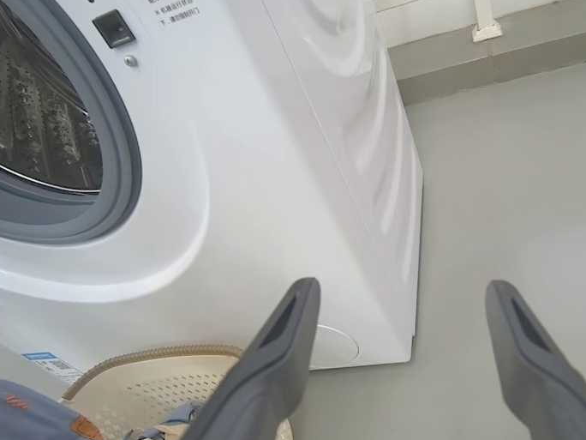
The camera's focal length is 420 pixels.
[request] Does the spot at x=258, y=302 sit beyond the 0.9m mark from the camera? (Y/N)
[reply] N
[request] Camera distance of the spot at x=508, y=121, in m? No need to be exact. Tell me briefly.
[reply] Looking through the camera, the spot at x=508, y=121 is about 0.75m away.
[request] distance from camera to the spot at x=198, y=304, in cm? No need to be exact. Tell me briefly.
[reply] The spot at x=198, y=304 is at a depth of 49cm.
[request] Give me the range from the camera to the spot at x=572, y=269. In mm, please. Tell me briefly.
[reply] The range from the camera to the spot at x=572, y=269 is 482mm.
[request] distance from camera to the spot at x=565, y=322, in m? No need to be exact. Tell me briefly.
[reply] In camera coordinates, the spot at x=565, y=322 has a depth of 0.44m.
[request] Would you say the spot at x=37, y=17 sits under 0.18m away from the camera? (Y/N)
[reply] N
